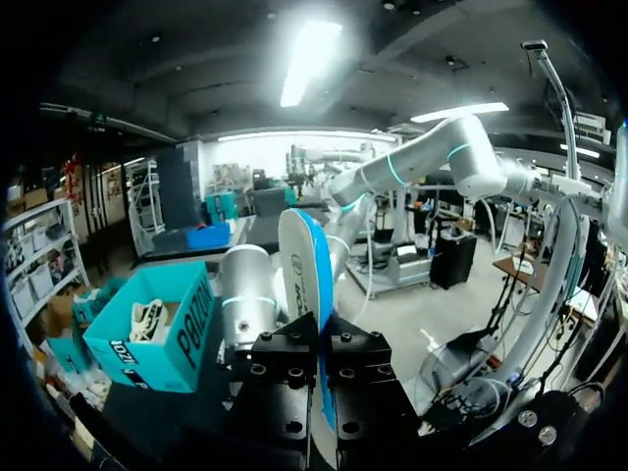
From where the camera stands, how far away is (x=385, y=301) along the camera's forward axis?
1.82 meters

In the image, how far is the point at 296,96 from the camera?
8.282 ft

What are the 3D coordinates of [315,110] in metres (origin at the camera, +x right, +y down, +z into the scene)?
(-0.091, -2.807, 3.832)

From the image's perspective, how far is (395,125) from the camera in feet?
13.55

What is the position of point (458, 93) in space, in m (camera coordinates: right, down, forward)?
(2.544, -2.695, 2.412)

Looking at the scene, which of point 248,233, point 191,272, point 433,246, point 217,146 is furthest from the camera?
point 217,146

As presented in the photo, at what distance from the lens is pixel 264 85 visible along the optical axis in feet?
9.03

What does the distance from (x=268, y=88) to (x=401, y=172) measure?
3.66 metres

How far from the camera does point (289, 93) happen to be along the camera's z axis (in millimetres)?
2408

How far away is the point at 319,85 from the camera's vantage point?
2905 millimetres

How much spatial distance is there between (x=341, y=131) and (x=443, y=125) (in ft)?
14.43

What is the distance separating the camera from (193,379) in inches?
12.50

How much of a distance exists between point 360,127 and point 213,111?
326.1cm

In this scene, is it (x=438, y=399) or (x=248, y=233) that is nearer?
(x=438, y=399)

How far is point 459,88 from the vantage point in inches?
88.20

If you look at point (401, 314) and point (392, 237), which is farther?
point (392, 237)

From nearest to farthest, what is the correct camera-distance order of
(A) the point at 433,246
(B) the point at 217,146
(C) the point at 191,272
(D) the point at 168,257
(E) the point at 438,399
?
(C) the point at 191,272, (E) the point at 438,399, (D) the point at 168,257, (A) the point at 433,246, (B) the point at 217,146

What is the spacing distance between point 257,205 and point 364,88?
294.5cm

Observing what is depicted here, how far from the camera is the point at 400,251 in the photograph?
1.89 m

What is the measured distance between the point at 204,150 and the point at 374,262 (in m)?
4.17

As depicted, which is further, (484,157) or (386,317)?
(386,317)

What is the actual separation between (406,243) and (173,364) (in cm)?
204.4

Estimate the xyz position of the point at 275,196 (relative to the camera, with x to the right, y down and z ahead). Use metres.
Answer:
(-0.487, -0.484, 2.205)
